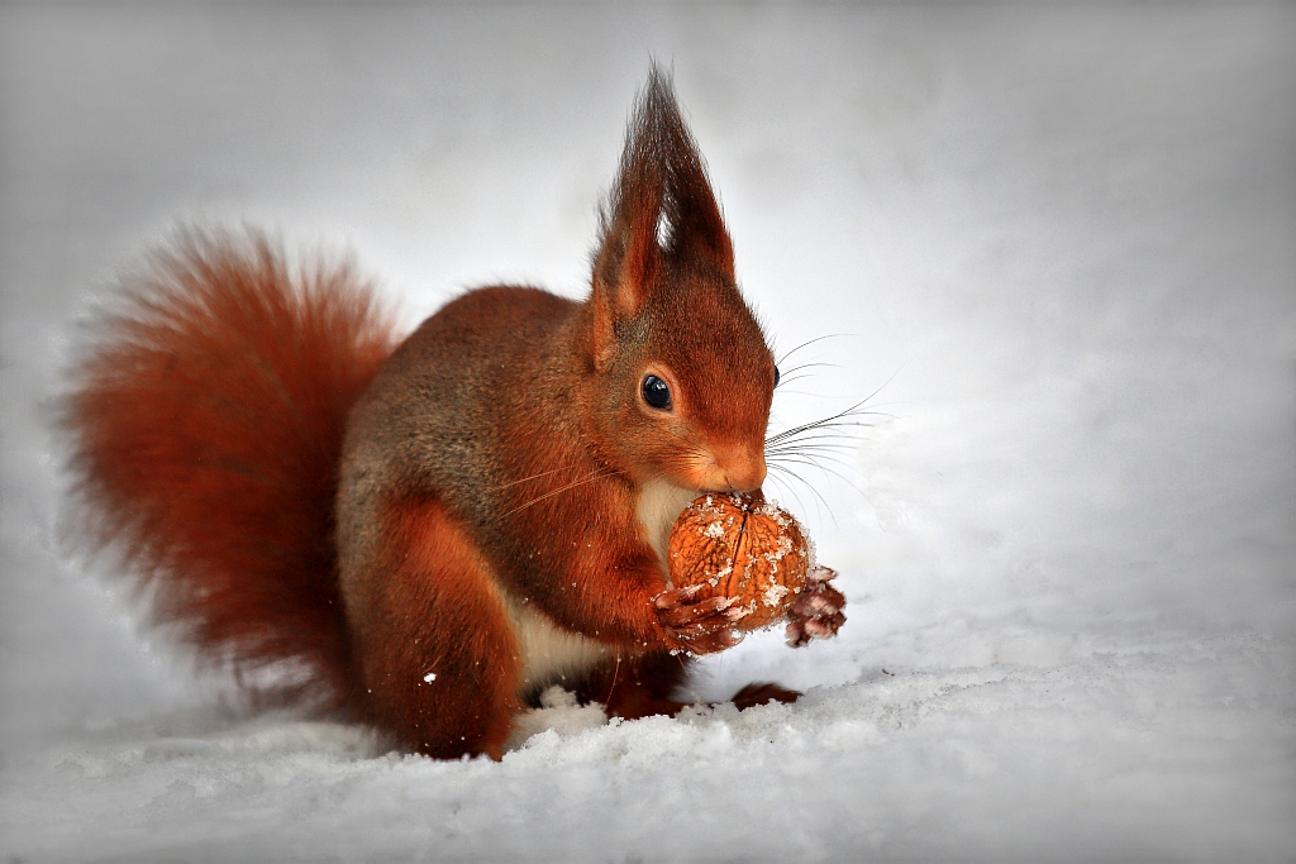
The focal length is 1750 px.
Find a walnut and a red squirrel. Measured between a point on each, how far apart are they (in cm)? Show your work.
Walnut: at (741, 554), depth: about 42.8 cm
Red squirrel: at (436, 463), depth: about 46.5 cm
Gap across the image: about 8.2 cm
Depth gap = 46.5 - 42.8 = 3.7 cm
Total distance = sqrt(gap across the image^2 + depth gap^2) = sqrt(8.2^2 + 3.7^2) = 9.0 cm
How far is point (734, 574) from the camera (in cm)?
42.7
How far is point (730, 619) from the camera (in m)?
0.425
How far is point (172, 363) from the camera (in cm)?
50.7
